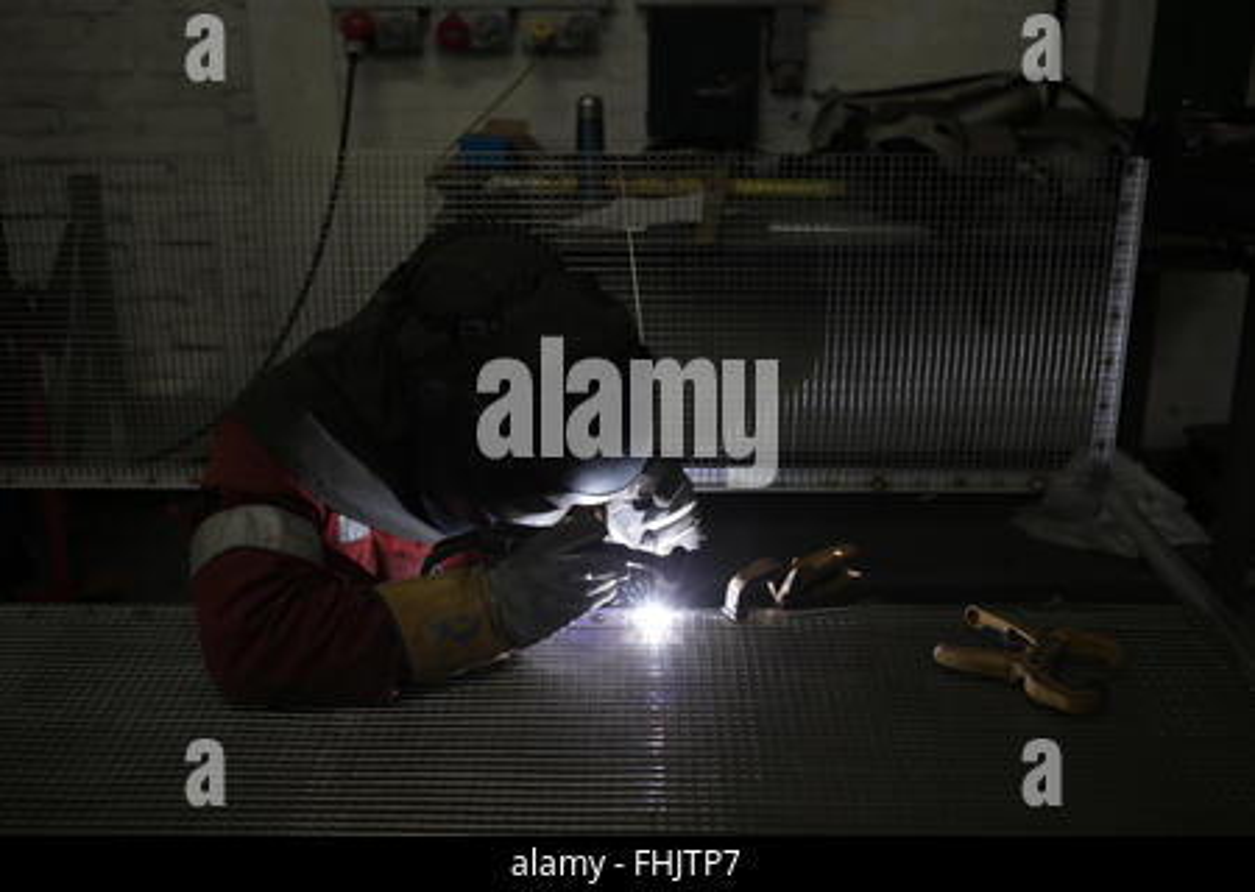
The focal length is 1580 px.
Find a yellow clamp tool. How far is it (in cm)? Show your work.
Pixel: (1033, 659)
Edges: (938, 645), (1119, 667)
Span in the image = sqrt((1119 - 938)**2 + (667 - 645)**2) = 182 px
Real span ~ 20.3 cm
Distance = focal length * real span / span in the image = 1580 * 20.3 / 182 = 176.2 cm
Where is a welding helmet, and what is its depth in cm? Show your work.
Pixel: (428, 397)
Edges: (291, 469), (614, 299)
Span in the image = sqrt((614 - 291)**2 + (469 - 299)**2) = 365 px
Real span ~ 38.9 cm
Distance = focal length * real span / span in the image = 1580 * 38.9 / 365 = 168.4 cm
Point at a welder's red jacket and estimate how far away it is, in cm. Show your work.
Pixel: (327, 600)
Edges: (221, 553), (489, 659)
Span in the image = sqrt((489 - 221)**2 + (659 - 553)**2) = 288 px
Real span ~ 30.8 cm
Distance = focal length * real span / span in the image = 1580 * 30.8 / 288 = 169.0 cm
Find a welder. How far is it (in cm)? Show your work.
Pixel: (414, 489)
Edges: (218, 678), (614, 299)
Span in the image = sqrt((614 - 218)**2 + (678 - 299)**2) = 548 px
Real span ~ 59.2 cm
Distance = focal length * real span / span in the image = 1580 * 59.2 / 548 = 170.7 cm
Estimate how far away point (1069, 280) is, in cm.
214.4
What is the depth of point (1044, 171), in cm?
213.9
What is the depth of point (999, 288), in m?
2.173
